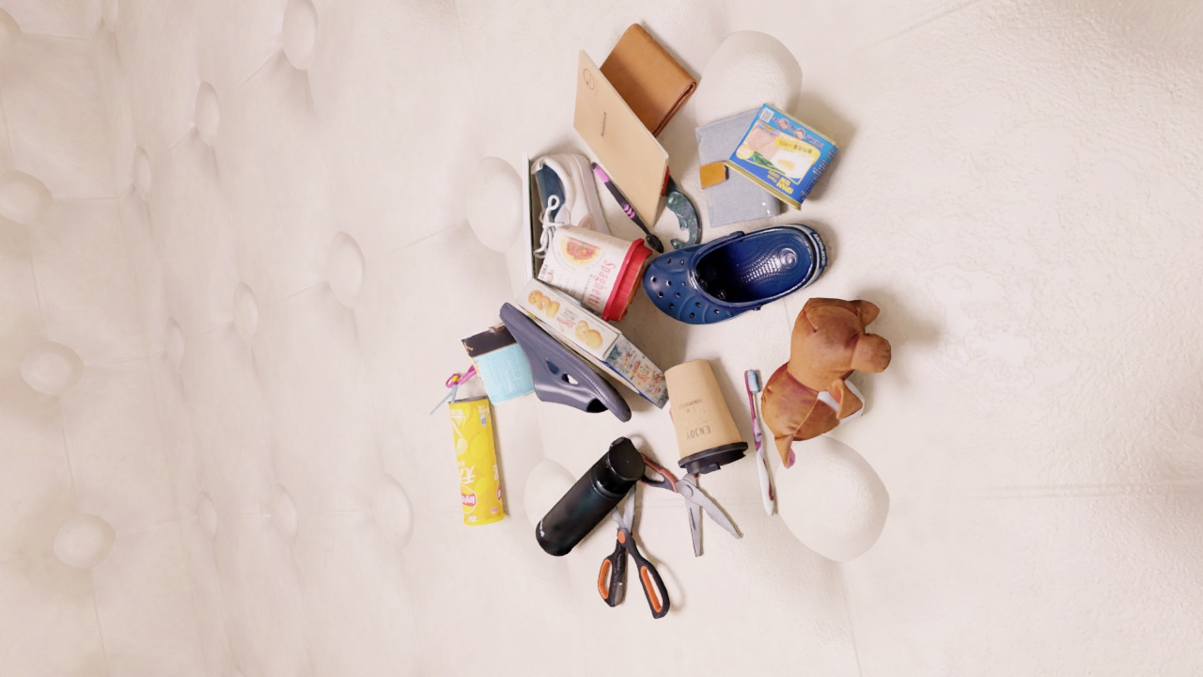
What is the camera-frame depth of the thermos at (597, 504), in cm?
128.1
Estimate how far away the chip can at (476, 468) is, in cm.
147.0
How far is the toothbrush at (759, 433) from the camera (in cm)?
109.2
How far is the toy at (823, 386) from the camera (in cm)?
97.6
